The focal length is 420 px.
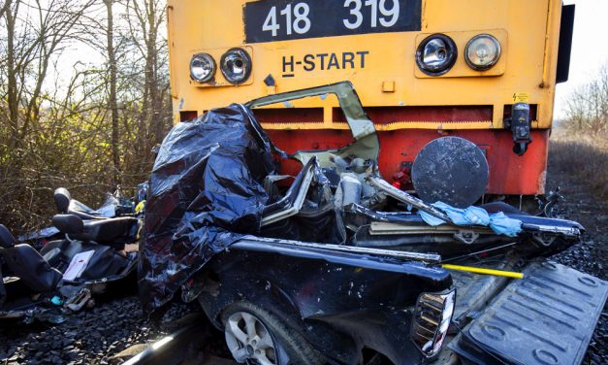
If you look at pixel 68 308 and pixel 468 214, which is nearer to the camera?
pixel 468 214

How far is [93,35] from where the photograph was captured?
7.28 metres

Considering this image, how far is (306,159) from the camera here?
3.60 meters

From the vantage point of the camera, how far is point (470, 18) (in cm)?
322

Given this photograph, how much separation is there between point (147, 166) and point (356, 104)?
6.25 metres

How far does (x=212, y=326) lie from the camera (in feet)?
10.5

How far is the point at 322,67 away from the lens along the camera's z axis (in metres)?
3.65

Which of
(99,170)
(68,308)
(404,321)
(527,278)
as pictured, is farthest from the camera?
(99,170)

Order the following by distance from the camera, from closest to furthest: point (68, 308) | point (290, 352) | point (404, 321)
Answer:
1. point (404, 321)
2. point (290, 352)
3. point (68, 308)

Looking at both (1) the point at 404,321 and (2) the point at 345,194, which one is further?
(2) the point at 345,194

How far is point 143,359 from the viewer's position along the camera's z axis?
2570 millimetres

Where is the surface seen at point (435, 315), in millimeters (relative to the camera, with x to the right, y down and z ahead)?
(571, 578, 1841)

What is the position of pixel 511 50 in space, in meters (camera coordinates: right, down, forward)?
(1.55, -0.98, 3.18)

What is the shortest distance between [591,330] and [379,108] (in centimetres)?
214

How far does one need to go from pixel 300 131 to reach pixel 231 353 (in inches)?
77.8

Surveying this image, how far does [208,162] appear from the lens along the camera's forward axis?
2.88 metres

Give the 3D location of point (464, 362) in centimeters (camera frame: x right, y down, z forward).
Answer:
(76, 85, 201)

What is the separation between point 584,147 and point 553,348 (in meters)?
20.4

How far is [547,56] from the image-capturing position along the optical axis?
3.10 meters

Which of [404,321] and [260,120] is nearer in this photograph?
[404,321]

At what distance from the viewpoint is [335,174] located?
11.0ft

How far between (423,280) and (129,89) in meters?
8.30

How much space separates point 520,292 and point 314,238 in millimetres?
1335
